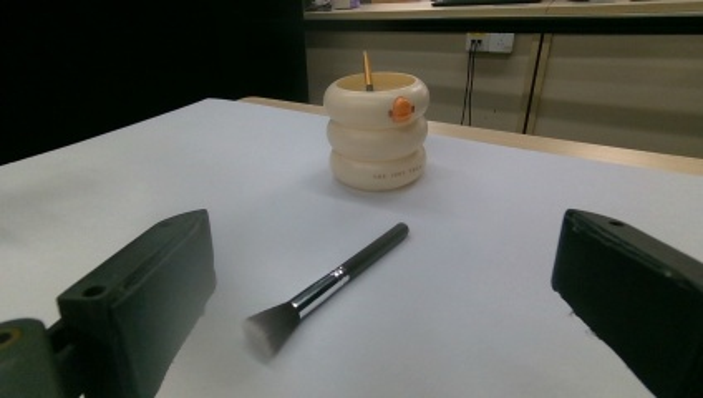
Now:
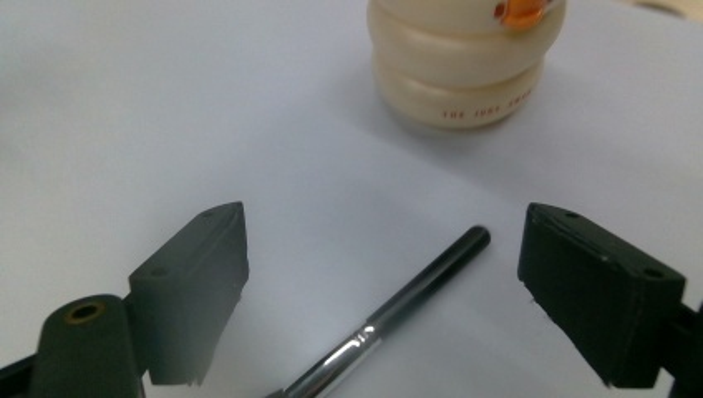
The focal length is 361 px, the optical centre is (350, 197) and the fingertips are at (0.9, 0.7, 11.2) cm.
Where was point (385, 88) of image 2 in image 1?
[338, 171]
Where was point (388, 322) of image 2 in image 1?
[352, 268]
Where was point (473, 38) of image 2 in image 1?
[382, 131]
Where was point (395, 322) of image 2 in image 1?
[356, 270]
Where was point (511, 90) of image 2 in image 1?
[409, 163]
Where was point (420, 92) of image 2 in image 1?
[359, 168]
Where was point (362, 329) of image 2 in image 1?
[336, 269]
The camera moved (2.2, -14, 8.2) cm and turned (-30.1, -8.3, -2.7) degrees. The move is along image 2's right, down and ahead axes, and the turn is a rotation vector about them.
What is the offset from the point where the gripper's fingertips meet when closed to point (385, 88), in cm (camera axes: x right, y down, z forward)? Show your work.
Same point in image 1: (338, 171)
Lens distortion: small
Without the rotation = (338, 171) rotated by (30.1, 8.3, 2.7) degrees = (402, -49)
Shift in y = -49 - 88 = -137 px
Pixels from centre = -49 - 197 = -246 px
Depth = (focal length * move down - pixels from centre * move ahead) / shift = (361 * (-14) - (-246) * 8.2) / (-137) = (-5054 - (-2017.2)) / (-137) = -3036.8 / (-137) = 22.2 cm
Right of the camera = (x - centre x) * depth / focal length = (385 - 350) * 22.2 / 361 = 2.2 cm
Down from the camera = (y - centre y) * depth / focal length = (88 - 197) * 22.2 / 361 = -6.7 cm
From the fingertips = (right, down, depth) - fingertips = (2.2, -6.7, 22.2) - (0.9, 0.7, 11.2) = (1.3, -7.4, 11.0) cm
Is that point where the fingertips would close? no
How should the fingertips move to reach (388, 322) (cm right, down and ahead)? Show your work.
Same point in image 1: (352, 268)
Lens distortion: small
Without the rotation = (352, 268) rotated by (30.1, 8.3, 2.7) degrees = (408, 74)
Shift in y = 74 - 322 = -248 px
Pixels from centre = 74 - 197 = -123 px
Depth = (focal length * move down - pixels from centre * move ahead) / shift = (361 * (-14) - (-123) * 8.2) / (-248) = (-5054 - (-1008.6)) / (-248) = -4045.4 / (-248) = 16.3 cm
Right of the camera = (x - centre x) * depth / focal length = (388 - 350) * 16.3 / 361 = 1.7 cm
Down from the camera = (y - centre y) * depth / focal length = (322 - 197) * 16.3 / 361 = 5.6 cm
From the fingertips = (right, down, depth) - fingertips = (1.7, 5.6, 16.3) - (0.9, 0.7, 11.2) = (0.8, 4.9, 5.1) cm
Is that point where the fingertips would close? no
